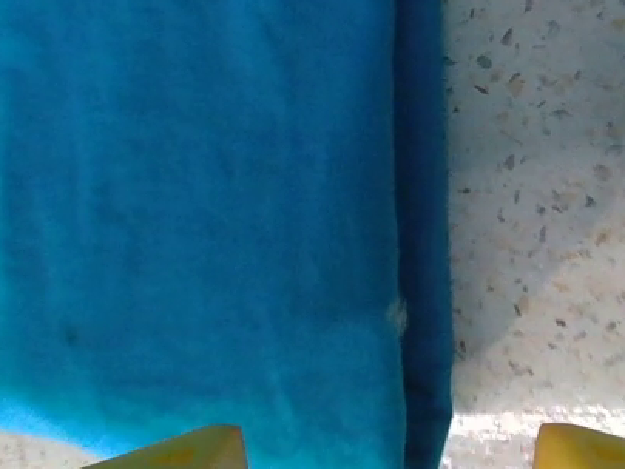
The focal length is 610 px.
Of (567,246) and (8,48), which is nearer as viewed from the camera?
(567,246)

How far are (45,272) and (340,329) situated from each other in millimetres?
71

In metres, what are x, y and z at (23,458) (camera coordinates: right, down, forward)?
(-0.108, 0.085, 0.240)

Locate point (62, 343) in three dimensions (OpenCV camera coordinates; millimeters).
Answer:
(-56, 24, 143)

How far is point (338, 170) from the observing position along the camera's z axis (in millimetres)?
120

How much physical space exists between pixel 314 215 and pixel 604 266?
0.063 m

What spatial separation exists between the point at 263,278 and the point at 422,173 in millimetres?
42

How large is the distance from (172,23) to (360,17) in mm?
41

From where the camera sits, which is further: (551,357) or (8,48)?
(8,48)

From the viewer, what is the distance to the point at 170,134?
133 mm

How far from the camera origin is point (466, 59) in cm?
12.8

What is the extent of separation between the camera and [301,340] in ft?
0.403

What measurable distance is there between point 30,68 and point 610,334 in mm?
148

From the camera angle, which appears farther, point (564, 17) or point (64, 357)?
point (64, 357)

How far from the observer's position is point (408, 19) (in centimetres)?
12.7

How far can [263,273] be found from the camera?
0.125m

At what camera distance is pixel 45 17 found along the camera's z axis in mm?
148

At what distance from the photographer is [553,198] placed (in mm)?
125

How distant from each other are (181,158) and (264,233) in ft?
0.082

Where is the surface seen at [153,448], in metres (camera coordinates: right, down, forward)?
(-0.022, 0.029, 0.086)

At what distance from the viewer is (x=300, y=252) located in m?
0.123
